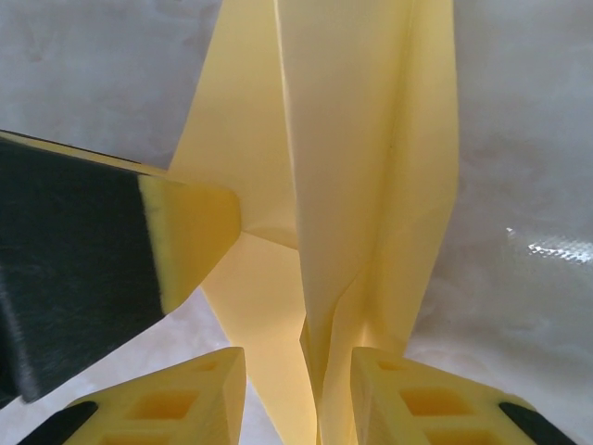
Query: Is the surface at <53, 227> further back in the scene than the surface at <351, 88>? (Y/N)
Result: N
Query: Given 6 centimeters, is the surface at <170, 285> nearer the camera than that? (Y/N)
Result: N
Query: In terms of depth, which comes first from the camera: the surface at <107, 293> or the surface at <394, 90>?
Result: the surface at <107, 293>
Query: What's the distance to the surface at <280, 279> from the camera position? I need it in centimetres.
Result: approx. 13.5 centimeters
